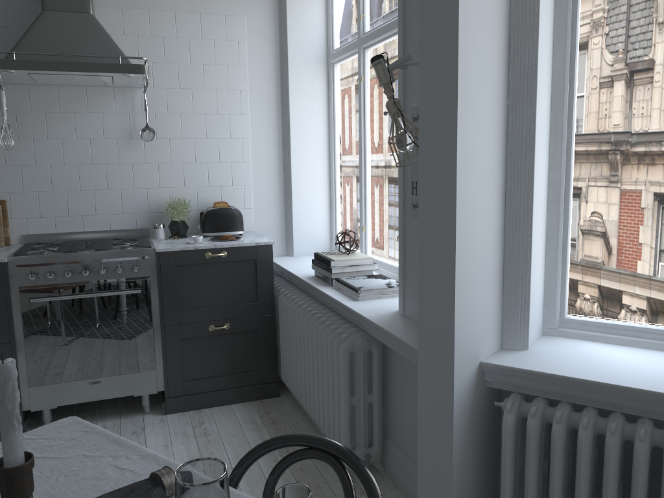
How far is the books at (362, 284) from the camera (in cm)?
304.4
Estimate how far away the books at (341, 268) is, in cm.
337.9
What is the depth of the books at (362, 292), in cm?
304.6
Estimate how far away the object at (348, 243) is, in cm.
339.3
